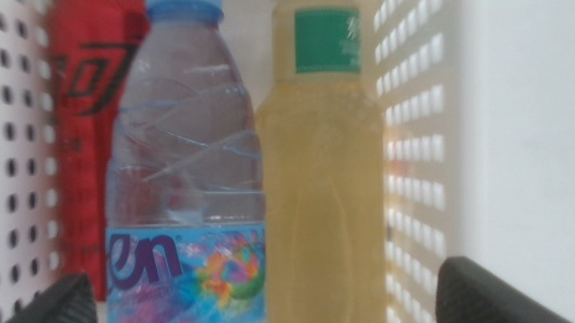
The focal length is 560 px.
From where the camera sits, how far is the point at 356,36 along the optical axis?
246 millimetres

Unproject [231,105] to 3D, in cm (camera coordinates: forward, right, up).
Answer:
(21.1, -2.1, 2.1)

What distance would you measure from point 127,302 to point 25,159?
0.289 ft

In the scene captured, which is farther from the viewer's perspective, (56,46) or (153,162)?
(56,46)

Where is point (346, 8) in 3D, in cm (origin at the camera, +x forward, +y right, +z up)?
(24.3, 2.5, 6.6)

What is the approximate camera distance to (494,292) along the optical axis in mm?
101

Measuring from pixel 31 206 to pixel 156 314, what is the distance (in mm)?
90

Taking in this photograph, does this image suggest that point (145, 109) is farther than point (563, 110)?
No

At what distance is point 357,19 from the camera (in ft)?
0.817

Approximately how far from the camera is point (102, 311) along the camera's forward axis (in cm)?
24.2

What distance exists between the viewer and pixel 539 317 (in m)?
0.094

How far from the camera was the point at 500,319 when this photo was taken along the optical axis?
0.310 ft

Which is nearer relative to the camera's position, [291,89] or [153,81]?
[153,81]

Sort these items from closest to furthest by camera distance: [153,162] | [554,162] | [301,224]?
[153,162] < [301,224] < [554,162]

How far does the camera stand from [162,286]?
0.646 ft

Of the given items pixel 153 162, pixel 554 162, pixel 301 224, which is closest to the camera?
pixel 153 162

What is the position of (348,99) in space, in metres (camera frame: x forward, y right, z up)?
(0.235, 0.025, 0.026)

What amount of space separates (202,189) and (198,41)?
0.192ft

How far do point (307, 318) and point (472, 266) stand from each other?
0.129 meters

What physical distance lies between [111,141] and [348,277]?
115 mm

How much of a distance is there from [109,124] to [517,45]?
0.207 m

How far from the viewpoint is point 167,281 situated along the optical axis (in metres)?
0.197

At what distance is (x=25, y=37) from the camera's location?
246 millimetres
